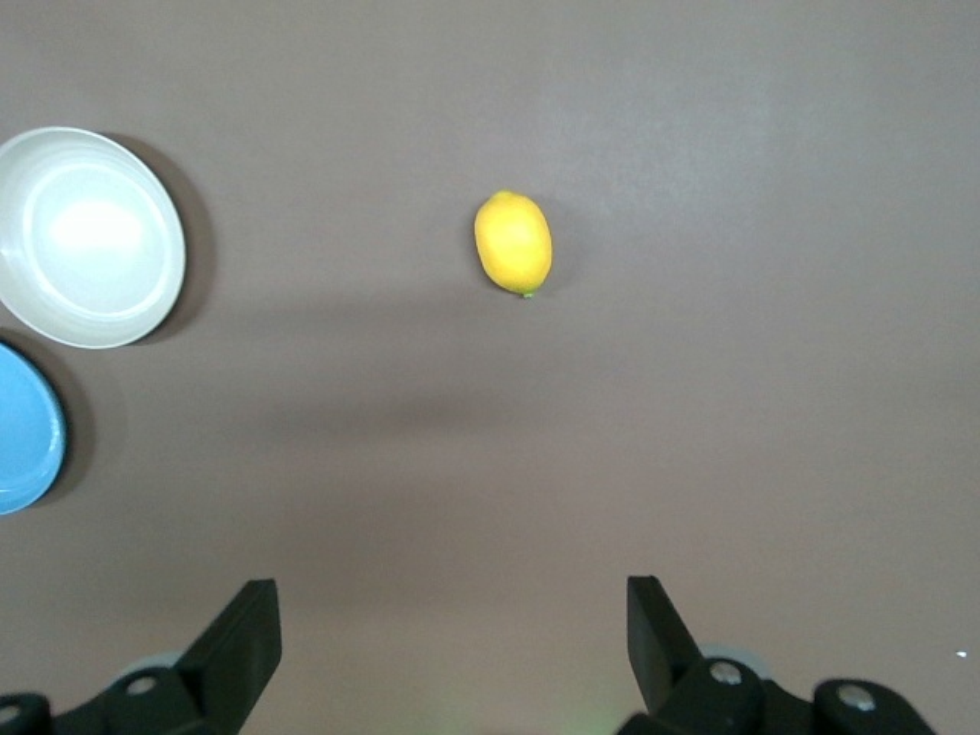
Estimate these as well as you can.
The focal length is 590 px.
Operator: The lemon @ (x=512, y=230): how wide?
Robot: Approximately 62mm.
